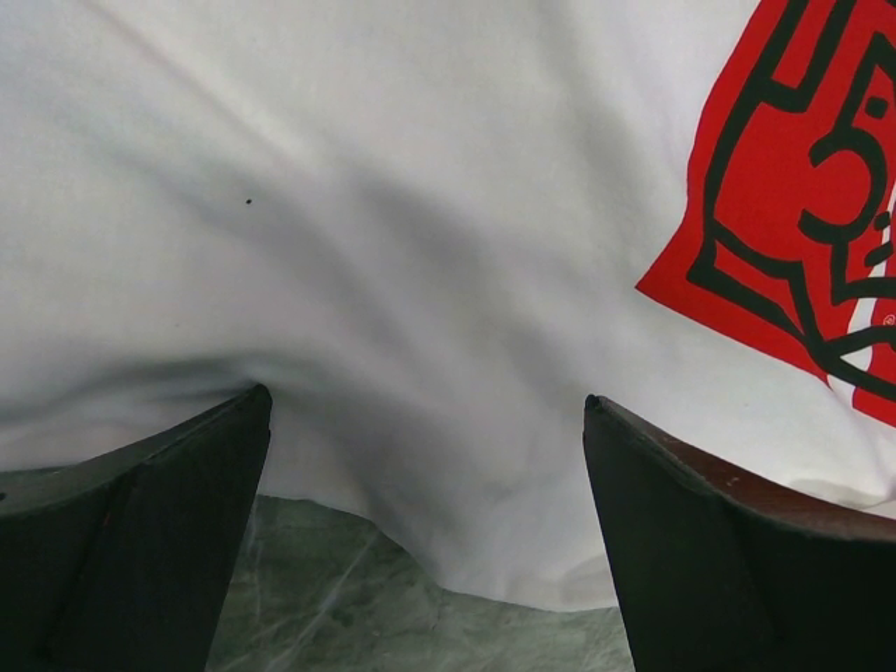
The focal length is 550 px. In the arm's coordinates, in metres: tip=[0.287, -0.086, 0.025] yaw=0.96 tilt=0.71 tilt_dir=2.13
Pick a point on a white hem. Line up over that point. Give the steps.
White hem: at (420, 420)
Going straight down, the gripper lands at: (409, 386)
Offset right in the picture ≈ 0.003 m
Offset up in the picture ≈ -0.011 m
Picture right, in the arm's axes = (cos(yaw), sin(yaw)) = (cos(0.96), sin(0.96)) = (0.574, 0.819)
Picture up, in the arm's axes = (-sin(yaw), cos(yaw)) = (-0.819, 0.574)
Move = offset right × picture right + offset up × picture up = 0.003 × (0.574, 0.819) + (-0.011) × (-0.819, 0.574) = (0.011, -0.004) m
New position = tip + move = (0.287, -0.086) + (0.011, -0.004) = (0.298, -0.090) m
Length of the move = √(0.011² + (-0.004)²) = 0.012 m
Lined up to begin with (within 0.02 m)? 0.012 < 0.02, so yes
